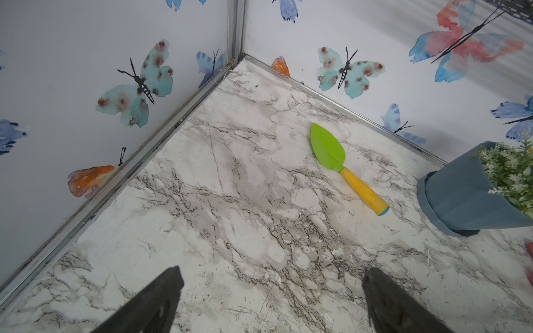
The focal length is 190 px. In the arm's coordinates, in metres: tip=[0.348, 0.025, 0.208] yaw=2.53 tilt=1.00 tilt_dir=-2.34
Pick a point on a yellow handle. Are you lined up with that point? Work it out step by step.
Yellow handle: at (371, 198)
Spot straight below the gripper: (235, 279)
Offset right in the image ~ 0.233 m
Offset up in the image ~ 0.122 m
Image right, in the arm's axes = (cos(yaw), sin(yaw)) = (cos(2.53), sin(2.53)) = (-0.819, 0.574)
Image up, in the arm's axes = (-sin(yaw), cos(yaw)) = (-0.574, -0.819)
Move = offset right * image right + offset up * image up = 0.233 * (-0.819, 0.574) + 0.122 * (-0.574, -0.819) = (-0.261, 0.034) m
Target = tip + move = (0.348, 0.025) + (-0.261, 0.034) = (0.087, 0.059) m
Length of the move = sqrt((-0.261)**2 + 0.034**2) = 0.263 m
Lined up (within 0.02 m)? 0.263 >= 0.02, so no
